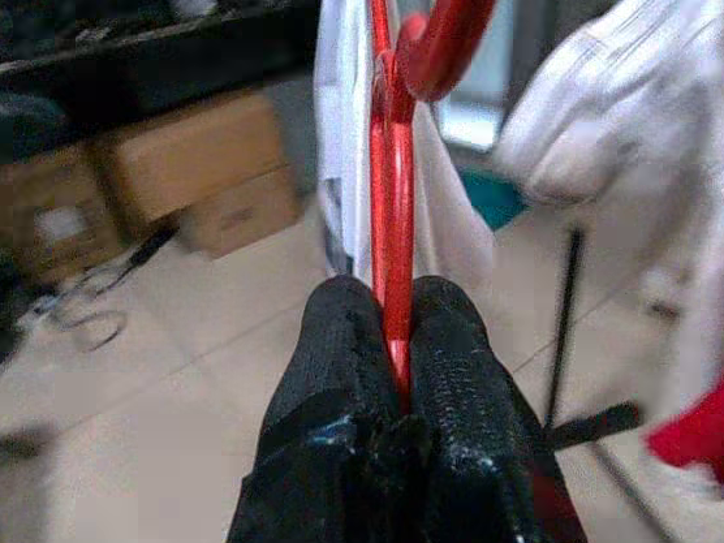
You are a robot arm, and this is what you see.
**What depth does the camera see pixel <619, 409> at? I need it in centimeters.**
approx. 92.0cm

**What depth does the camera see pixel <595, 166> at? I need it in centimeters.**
approx. 44.3cm

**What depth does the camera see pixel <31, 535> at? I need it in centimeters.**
approx. 90.5cm

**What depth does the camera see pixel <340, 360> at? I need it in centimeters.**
approx. 6.7cm

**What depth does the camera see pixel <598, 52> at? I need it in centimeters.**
approx. 40.1cm

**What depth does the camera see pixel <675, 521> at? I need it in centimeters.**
approx. 79.0cm

